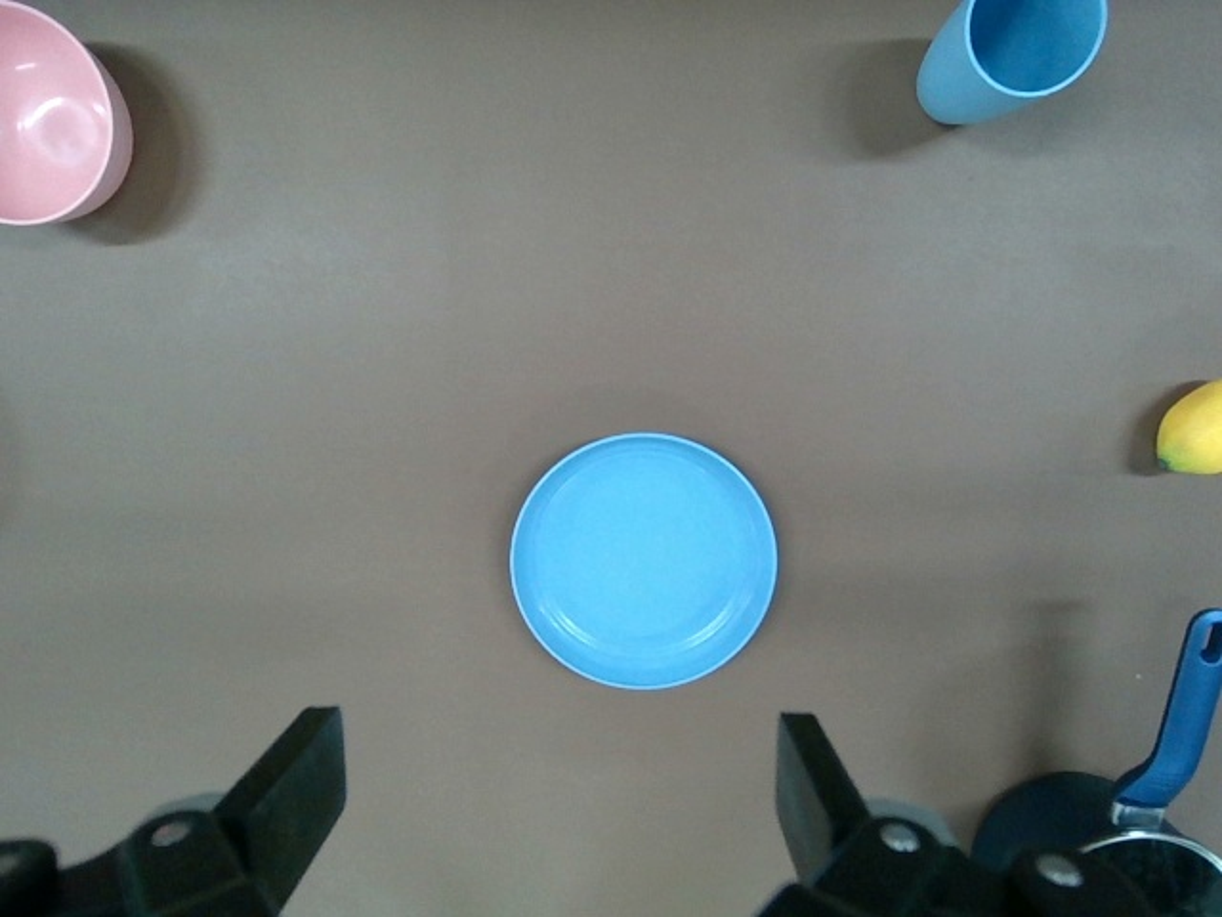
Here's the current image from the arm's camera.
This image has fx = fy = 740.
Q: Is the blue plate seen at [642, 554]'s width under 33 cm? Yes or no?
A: Yes.
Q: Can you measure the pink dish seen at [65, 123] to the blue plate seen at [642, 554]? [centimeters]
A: Roughly 51.5 cm.
